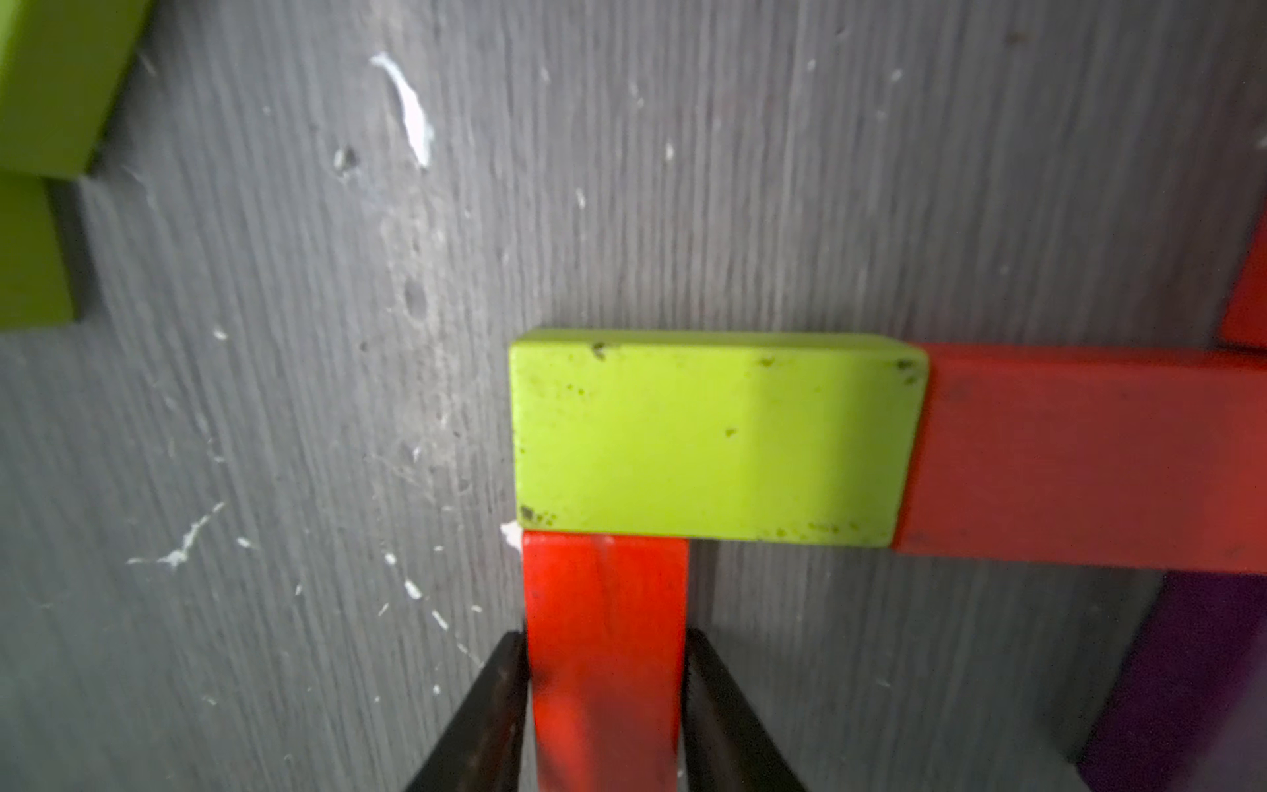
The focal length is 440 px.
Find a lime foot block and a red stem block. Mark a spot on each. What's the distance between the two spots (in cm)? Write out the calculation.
Lime foot block: at (712, 438), depth ≈ 6.5 cm
Red stem block: at (1084, 451), depth ≈ 6.0 cm
Gap in the image plane ≈ 5.0 cm
Depth gap = 6.5 − 6.0 = 0.5 cm
Total distance = √(gap in the image plane² + depth gap²) = √(5.0² + 0.5²) = 5.0 cm
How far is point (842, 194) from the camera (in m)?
0.069
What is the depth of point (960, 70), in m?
0.063
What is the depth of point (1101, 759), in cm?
8.8
